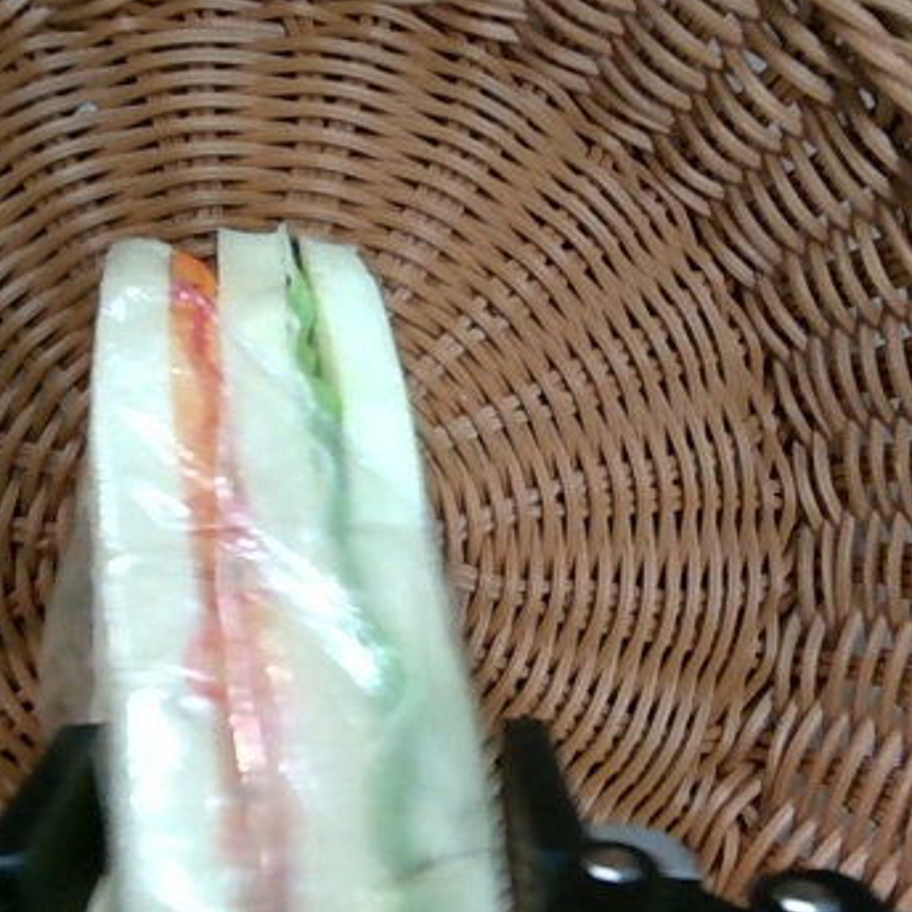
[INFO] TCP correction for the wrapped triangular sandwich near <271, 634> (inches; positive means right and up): [-0.1, +0.9]
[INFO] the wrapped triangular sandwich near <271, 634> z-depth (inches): 5.5
